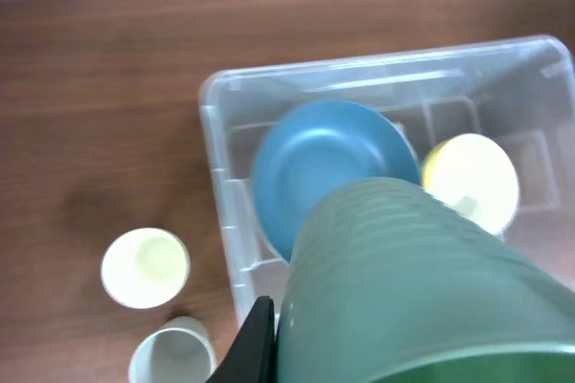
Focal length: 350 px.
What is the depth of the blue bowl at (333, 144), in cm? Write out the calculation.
Physical span ≈ 18.7 cm
Edge pixels: (254, 207), (392, 126)
Apparent span = √((392 − 254)² + (207 − 126)²) = 160 px
Distance = focal length × physical span / apparent span = 350 × 18.7 / 160 = 40.9 cm
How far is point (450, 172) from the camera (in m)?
0.422
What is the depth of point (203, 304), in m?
0.418
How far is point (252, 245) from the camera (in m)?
0.401
